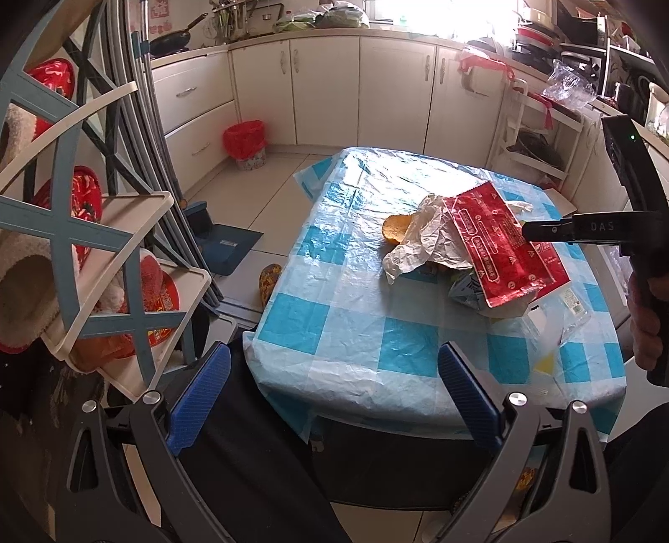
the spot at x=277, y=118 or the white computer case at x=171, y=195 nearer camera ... not in this picture
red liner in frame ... yes
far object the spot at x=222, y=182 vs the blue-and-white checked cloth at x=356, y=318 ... the spot at x=222, y=182
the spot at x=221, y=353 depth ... 100 mm
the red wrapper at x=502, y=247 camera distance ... 210 mm
